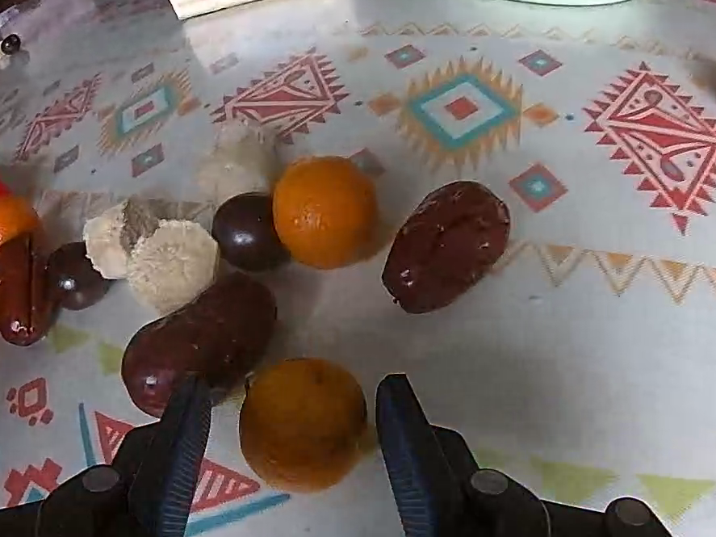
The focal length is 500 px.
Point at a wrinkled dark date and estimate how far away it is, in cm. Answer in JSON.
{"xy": [447, 244], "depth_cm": 13.2}
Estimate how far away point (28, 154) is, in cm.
30.1
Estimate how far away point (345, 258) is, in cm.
15.2
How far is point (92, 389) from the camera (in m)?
0.165
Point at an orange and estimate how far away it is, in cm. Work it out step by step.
Pixel: (326, 204)
Edges: (325, 157), (325, 268)
Apparent span = 268 - 157 = 111 px
True span ≈ 3.4 cm
Distance from the camera = focal length * true span / apparent span = 500 * 3.4 / 111 = 15.3 cm
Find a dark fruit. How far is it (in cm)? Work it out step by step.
Pixel: (245, 233)
Edges: (235, 196), (258, 270)
Apparent span = sqrt((258 - 235)^2 + (270 - 196)^2) = 77 px
True span ≈ 2.6 cm
Distance from the camera = focal length * true span / apparent span = 500 * 2.6 / 77 = 16.9 cm
